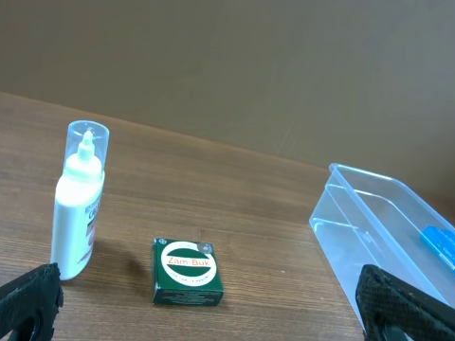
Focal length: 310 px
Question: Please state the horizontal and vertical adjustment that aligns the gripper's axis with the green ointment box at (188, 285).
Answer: 21 millimetres left, 143 millimetres down

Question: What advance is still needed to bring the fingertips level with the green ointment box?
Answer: approximately 134 millimetres

